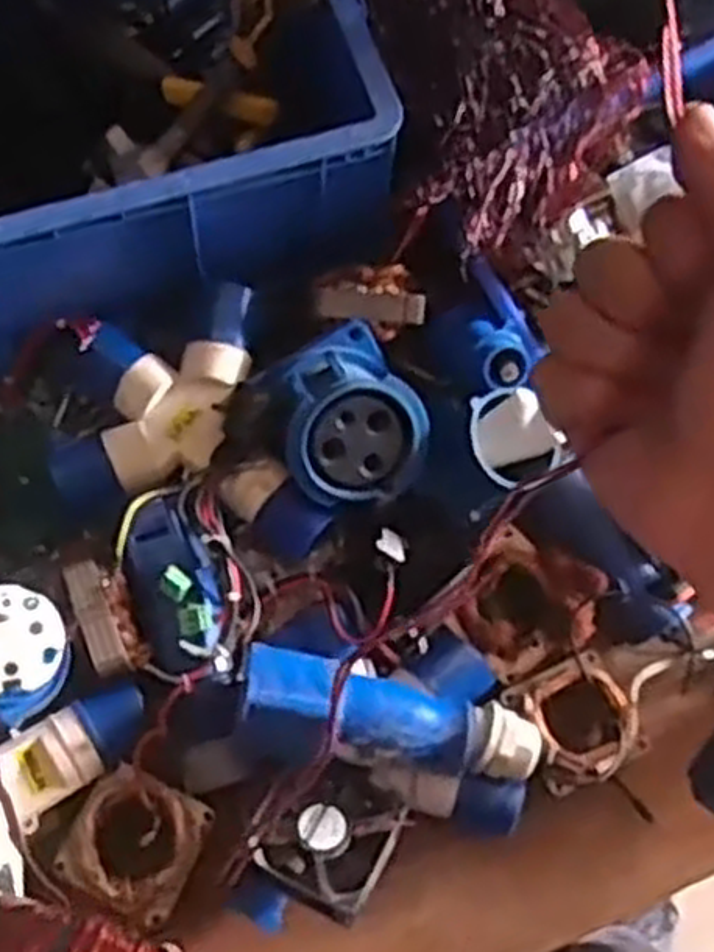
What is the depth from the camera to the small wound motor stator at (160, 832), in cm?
70.2
